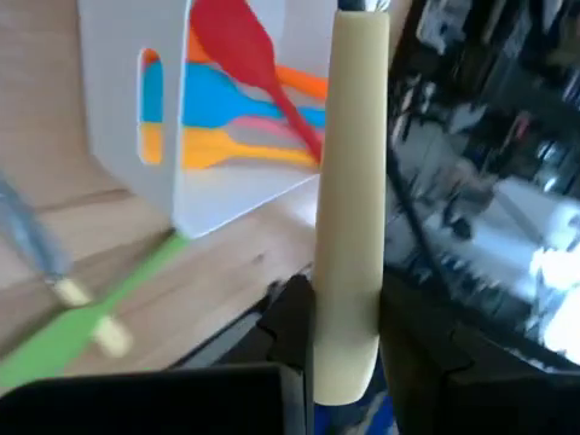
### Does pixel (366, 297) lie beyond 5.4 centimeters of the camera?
yes

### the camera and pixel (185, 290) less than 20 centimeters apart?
no

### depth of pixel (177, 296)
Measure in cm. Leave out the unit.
38.3

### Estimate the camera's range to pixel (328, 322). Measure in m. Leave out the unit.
0.095

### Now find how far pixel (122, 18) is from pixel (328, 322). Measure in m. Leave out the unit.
0.172

